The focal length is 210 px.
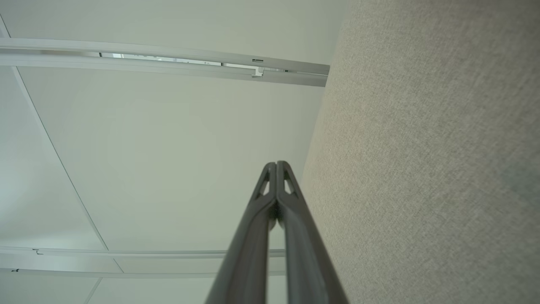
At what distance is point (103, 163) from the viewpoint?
64.6 centimetres

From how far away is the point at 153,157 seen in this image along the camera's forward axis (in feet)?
2.173

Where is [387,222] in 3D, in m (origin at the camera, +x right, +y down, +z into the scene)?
(0.110, 0.066, 0.189)

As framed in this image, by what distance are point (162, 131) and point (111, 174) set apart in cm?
23.9

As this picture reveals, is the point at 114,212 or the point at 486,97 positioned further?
the point at 114,212

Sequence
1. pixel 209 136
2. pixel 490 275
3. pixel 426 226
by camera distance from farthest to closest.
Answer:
pixel 209 136
pixel 426 226
pixel 490 275

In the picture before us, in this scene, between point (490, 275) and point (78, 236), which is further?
point (78, 236)

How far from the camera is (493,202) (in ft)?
0.362

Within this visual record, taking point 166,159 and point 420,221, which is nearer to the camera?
point 420,221

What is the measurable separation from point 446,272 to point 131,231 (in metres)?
0.956

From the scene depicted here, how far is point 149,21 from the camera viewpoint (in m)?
0.506

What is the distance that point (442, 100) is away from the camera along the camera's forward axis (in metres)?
0.146

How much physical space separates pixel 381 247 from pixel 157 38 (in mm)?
644

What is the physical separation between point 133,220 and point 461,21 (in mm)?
964

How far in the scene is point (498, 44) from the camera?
0.368 ft

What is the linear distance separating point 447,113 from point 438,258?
101 mm

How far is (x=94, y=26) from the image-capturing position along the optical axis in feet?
1.619

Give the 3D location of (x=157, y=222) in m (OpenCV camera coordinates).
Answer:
(-0.427, 0.274, 0.783)

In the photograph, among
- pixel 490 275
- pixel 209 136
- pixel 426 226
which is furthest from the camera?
pixel 209 136

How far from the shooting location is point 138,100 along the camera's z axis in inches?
22.79

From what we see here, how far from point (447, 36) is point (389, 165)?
0.361ft

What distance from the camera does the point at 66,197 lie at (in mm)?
684

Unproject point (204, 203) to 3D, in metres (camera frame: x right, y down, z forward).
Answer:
(-0.242, 0.199, 0.774)
